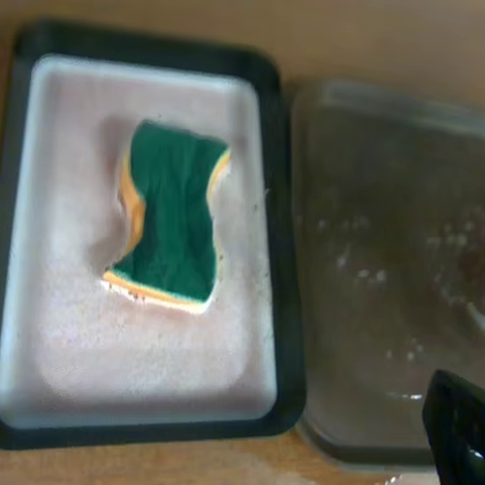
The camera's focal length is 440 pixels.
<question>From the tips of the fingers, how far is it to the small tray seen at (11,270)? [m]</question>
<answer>0.219</answer>
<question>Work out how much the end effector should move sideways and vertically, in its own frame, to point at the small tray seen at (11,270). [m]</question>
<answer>0.126 left; 0.063 down</answer>
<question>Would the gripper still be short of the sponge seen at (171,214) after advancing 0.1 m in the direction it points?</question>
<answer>Yes</answer>
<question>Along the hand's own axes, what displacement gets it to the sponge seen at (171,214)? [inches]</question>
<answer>1.0 left; 1.4 down; 7.5 forward</answer>
